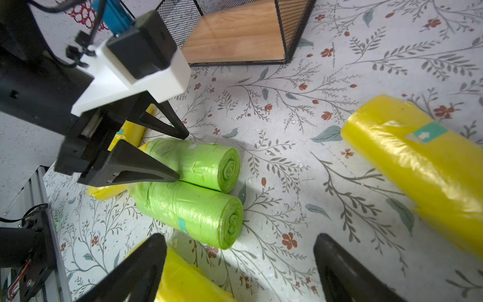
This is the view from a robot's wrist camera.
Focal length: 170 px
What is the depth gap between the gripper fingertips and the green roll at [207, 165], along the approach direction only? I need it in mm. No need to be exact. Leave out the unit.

96

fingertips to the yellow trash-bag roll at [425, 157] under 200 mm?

Yes

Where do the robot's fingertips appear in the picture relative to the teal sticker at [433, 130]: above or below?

Below

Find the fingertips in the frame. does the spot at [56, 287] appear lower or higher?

Lower

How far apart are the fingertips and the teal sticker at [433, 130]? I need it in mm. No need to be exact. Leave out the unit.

151

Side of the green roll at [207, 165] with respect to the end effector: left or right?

left

